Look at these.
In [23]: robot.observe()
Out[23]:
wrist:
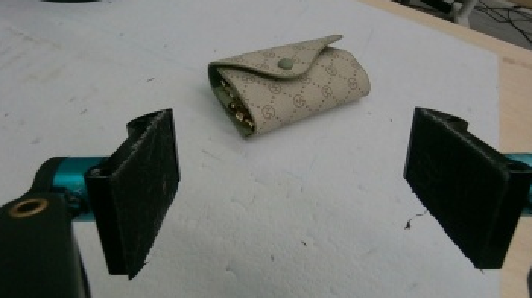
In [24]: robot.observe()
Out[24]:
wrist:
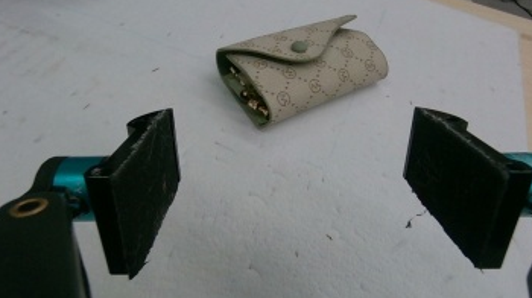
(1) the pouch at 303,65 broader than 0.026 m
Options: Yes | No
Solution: Yes
